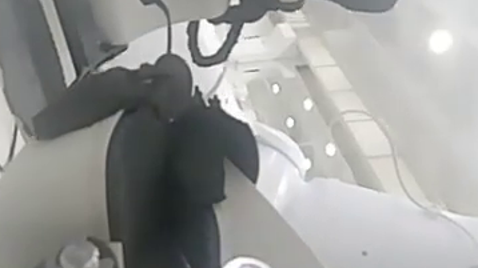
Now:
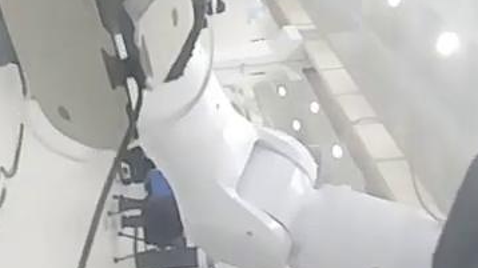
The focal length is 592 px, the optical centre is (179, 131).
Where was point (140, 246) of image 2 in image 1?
hidden
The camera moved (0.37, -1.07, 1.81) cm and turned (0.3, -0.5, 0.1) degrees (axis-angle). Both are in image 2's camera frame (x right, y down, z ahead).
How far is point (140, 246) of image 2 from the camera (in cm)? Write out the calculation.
In image 1: hidden, so can't triangulate
Estimated depth ~ 540.2 cm
